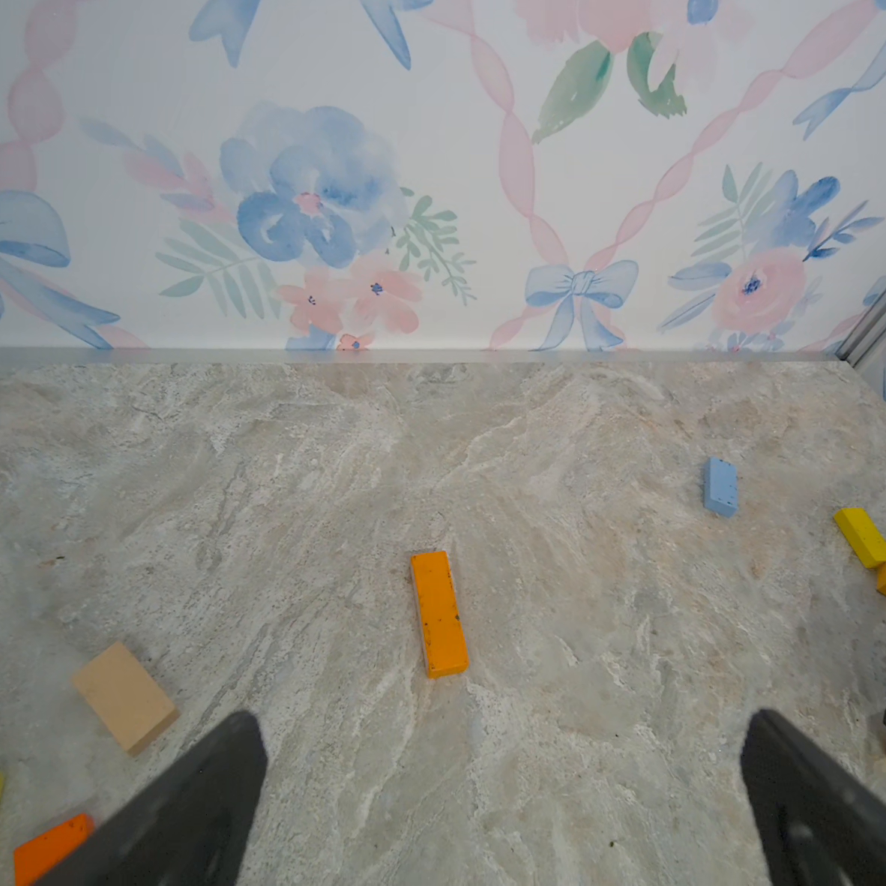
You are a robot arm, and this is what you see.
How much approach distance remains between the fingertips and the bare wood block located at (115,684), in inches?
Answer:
5.7 inches
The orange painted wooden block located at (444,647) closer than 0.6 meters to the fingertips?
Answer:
Yes
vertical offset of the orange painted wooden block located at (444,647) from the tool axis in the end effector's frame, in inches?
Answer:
7.6 inches down
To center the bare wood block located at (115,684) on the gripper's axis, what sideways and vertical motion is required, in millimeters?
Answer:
235 millimeters left; 169 millimeters down
